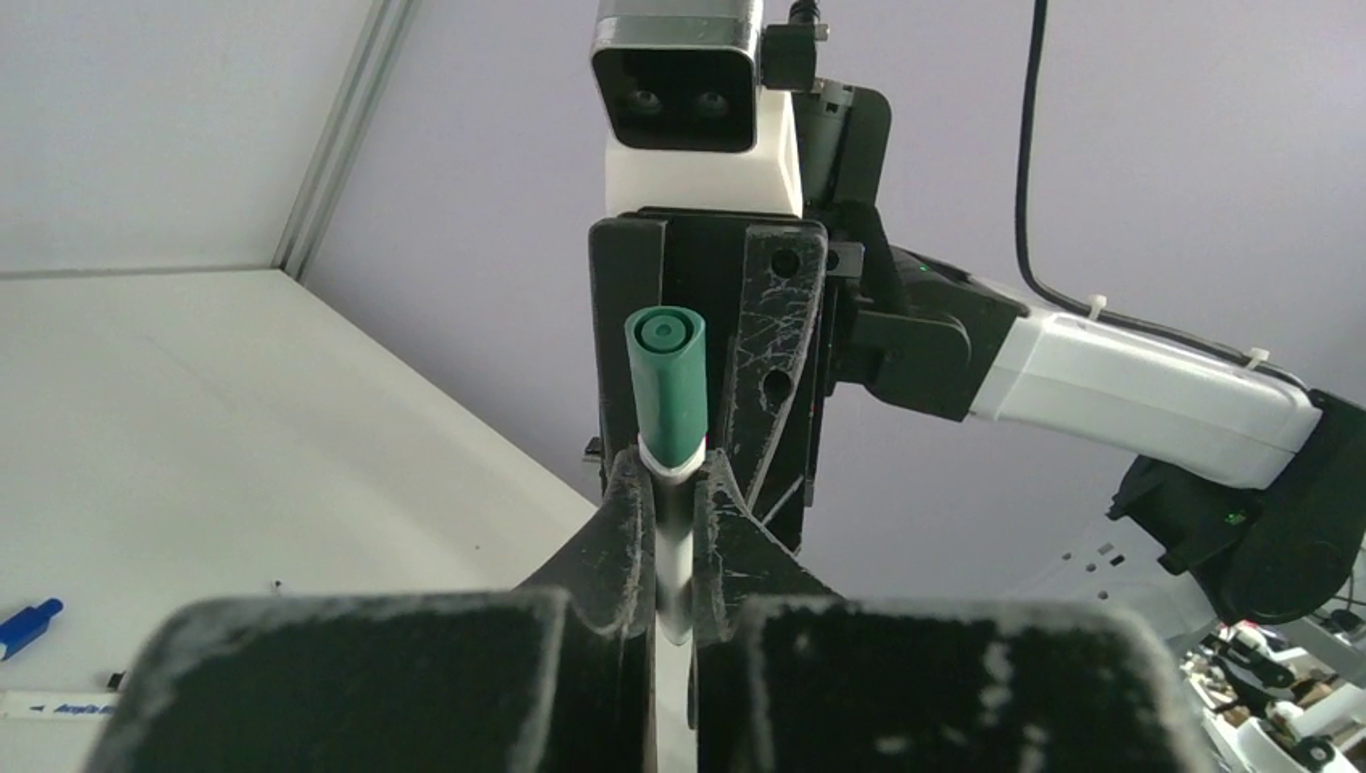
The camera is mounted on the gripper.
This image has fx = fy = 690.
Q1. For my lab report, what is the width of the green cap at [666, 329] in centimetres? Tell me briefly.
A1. 1.2 centimetres

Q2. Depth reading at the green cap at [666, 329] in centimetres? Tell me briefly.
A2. Roughly 11.3 centimetres from the viewpoint.

